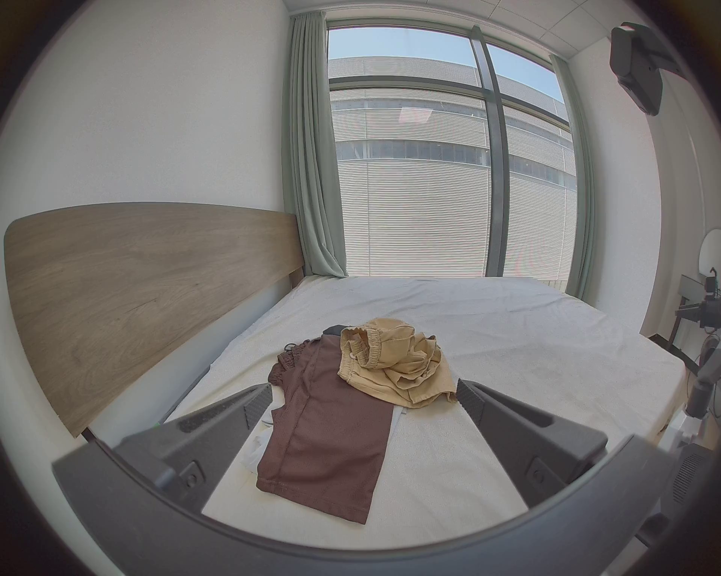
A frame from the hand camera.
<question>Which is the more faraway one, pixel <506, 264> or pixel <509, 306>?</question>
<answer>pixel <506, 264></answer>
<question>Compute the depth of pixel <388, 165> in camera coordinates.</question>
<answer>I'd estimate 52.6 in.</answer>
<question>please estimate depth for pixel <474, 366></question>
<answer>Close to 19.0 in.</answer>
<question>For the log: distance between pixel <214, 319> and pixel <201, 228>?</question>
<answer>Straight line: 11.9 in.</answer>
<question>Which object has the greater depth, pixel <463, 128> or pixel <214, 319>?</question>
<answer>Pixel <463, 128> is farther.</answer>
<question>Kindly provide the distance between pixel <506, 264> and pixel <388, 165>.</question>
<answer>Best guess: 50.5 in.</answer>
<question>Check whether the distance from the camera to pixel <201, 228> is below 40 in.</question>
<answer>yes</answer>
